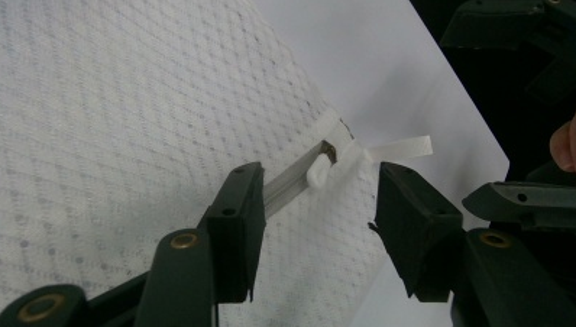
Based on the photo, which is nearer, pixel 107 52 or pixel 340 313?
pixel 107 52

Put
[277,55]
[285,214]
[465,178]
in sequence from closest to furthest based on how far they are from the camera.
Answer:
[285,214] → [277,55] → [465,178]

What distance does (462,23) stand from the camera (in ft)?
0.501

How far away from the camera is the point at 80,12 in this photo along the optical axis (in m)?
0.120

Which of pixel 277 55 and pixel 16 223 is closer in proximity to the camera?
pixel 16 223

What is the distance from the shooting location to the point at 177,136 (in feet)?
0.422

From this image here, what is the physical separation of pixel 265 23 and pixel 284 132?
0.206ft

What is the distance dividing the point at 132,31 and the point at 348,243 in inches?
5.53

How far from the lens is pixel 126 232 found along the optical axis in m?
0.109

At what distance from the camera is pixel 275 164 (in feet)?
0.497

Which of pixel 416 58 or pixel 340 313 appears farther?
pixel 416 58

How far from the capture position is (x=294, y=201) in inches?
5.90

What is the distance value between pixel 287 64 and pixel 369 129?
6.8cm

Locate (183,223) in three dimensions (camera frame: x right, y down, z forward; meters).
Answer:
(-0.040, 0.023, 0.120)

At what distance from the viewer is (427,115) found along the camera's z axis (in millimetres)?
248

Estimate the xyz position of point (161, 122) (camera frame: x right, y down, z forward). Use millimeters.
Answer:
(-51, -17, 126)

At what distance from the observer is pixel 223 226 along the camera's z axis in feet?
0.237

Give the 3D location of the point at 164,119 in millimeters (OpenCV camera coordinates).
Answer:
(-50, -18, 128)

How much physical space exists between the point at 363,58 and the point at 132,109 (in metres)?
0.157

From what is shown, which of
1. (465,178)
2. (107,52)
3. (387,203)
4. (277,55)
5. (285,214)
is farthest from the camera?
(465,178)

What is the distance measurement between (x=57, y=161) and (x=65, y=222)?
0.020m

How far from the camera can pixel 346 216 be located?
0.169 meters

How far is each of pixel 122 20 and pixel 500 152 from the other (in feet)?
1.101
